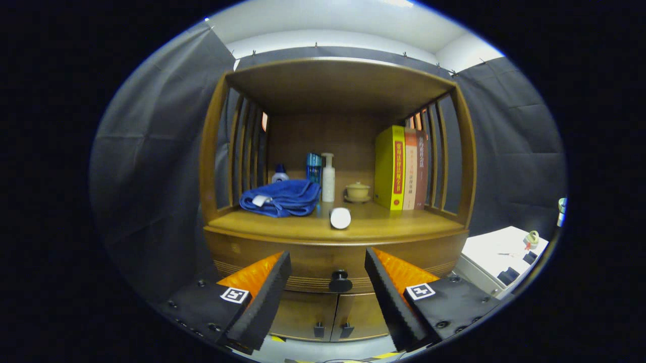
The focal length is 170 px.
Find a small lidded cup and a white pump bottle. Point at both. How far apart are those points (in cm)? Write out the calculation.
Small lidded cup: pixel (357, 191), depth ≈ 53.9 cm
White pump bottle: pixel (328, 177), depth ≈ 57.3 cm
Gap in the image plane ≈ 11.1 cm
Depth gap = 57.3 - 53.9 = 3.4 cm
Straight-line distance = sqrt(gap in the image plane^2 + depth gap^2) = sqrt(11.1^2 + 3.4^2) = 11.6 cm
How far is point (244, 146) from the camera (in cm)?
41.6
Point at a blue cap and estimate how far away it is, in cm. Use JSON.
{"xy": [280, 168], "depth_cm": 58.6}
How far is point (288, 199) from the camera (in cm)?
37.2
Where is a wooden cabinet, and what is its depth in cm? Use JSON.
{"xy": [212, 166], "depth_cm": 28.1}
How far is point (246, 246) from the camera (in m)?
0.25
